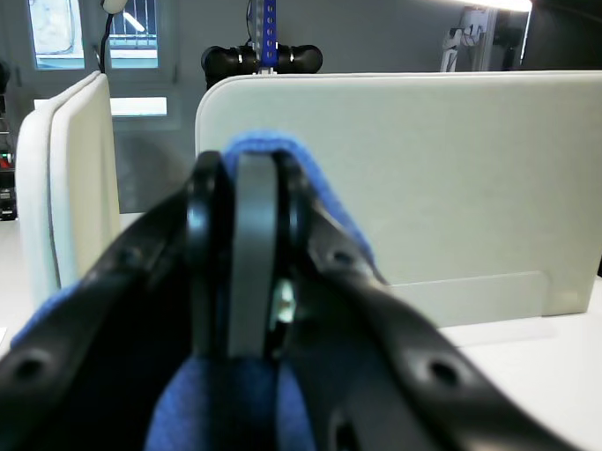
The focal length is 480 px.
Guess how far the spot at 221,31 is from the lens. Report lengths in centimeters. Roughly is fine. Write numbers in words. two hundred forty-five centimetres
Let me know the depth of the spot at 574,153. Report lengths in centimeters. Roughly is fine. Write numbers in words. eighty-seven centimetres
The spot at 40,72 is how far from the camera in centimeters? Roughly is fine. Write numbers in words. two hundred thirty-one centimetres
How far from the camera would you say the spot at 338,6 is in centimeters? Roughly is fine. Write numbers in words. two hundred fifty-six centimetres
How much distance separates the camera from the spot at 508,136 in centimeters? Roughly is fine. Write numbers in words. eighty-two centimetres
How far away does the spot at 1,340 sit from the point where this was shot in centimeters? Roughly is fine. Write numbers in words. seventy-eight centimetres
